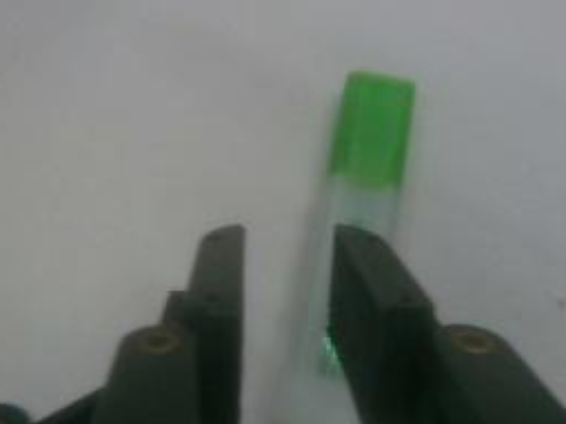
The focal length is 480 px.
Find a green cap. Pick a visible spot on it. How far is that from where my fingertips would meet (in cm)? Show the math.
Where the fingertips would meet: at (284, 259), depth ≈ 11.2 cm
Green cap: at (369, 149), depth ≈ 15.3 cm
Forward = object depth - fingertip depth = 15.3 - 11.2 = 4.1 cm
Right of the fingertips ≈ 3.0 cm
Down from the fingertips ≈ -3.2 cm
Straight-line distance = sqrt(forward^2 + right^2 + down^2) = sqrt(4.1^2 + 3.0^2 + (-3.2)^2) = 6.0 cm
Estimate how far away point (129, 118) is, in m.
0.171
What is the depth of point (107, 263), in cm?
15.5
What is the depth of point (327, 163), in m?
0.162
